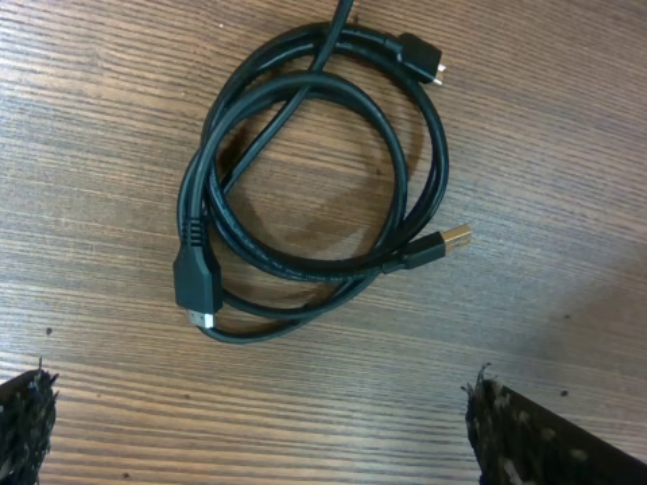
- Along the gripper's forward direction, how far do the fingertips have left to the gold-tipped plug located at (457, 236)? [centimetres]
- 10.1 centimetres in the pointing direction.
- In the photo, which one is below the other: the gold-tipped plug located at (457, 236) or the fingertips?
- In the photo, the fingertips are below the gold-tipped plug located at (457, 236).
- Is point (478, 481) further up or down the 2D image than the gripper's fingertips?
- In the 2D image, point (478, 481) appears further down.
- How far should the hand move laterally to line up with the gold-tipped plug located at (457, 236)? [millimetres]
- Should be 83 millimetres to the right.
